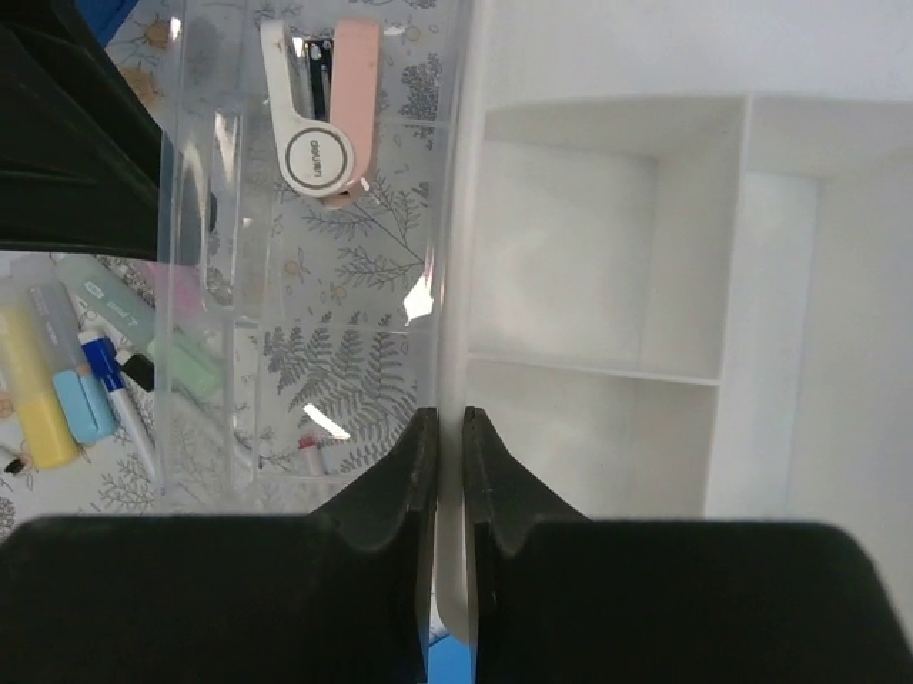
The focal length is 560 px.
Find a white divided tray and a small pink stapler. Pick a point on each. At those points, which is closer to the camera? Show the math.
White divided tray: at (746, 335), depth ≈ 26.0 cm
Small pink stapler: at (324, 128), depth ≈ 19.1 cm
Depths: 19.1 < 26.0
Closer to the camera: small pink stapler
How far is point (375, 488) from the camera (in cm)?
8.9
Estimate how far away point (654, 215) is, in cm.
25.1
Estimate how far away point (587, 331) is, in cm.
24.9
